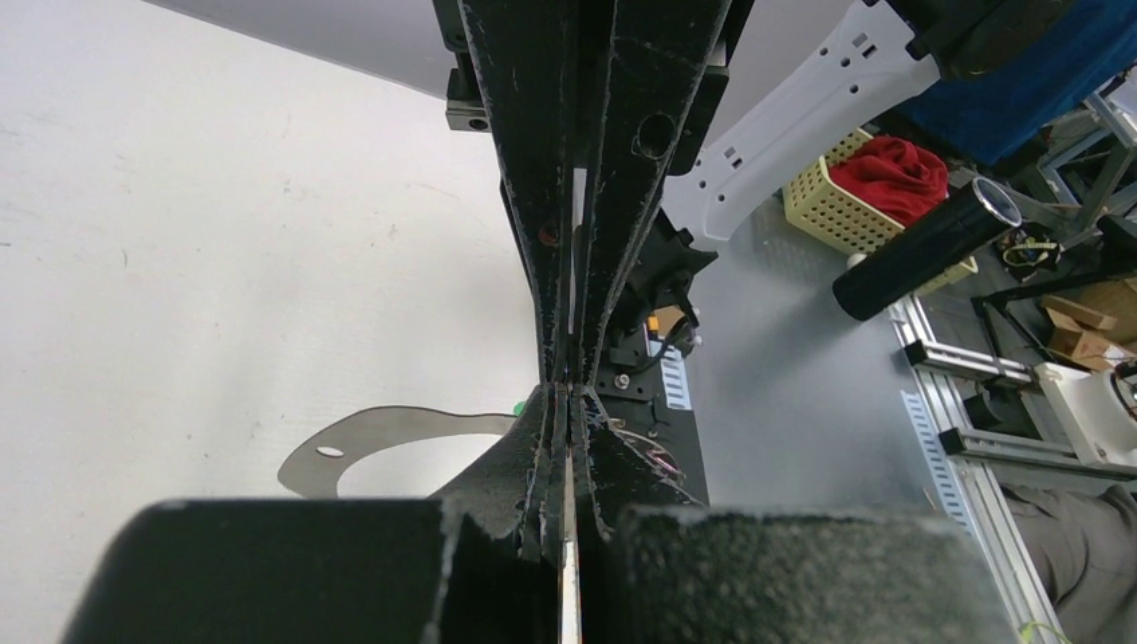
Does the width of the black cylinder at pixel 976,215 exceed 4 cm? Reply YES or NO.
YES

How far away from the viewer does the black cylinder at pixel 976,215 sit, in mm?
636 mm

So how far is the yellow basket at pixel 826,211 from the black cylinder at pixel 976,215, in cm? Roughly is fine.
19 cm

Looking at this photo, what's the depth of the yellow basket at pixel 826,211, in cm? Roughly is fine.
79 cm

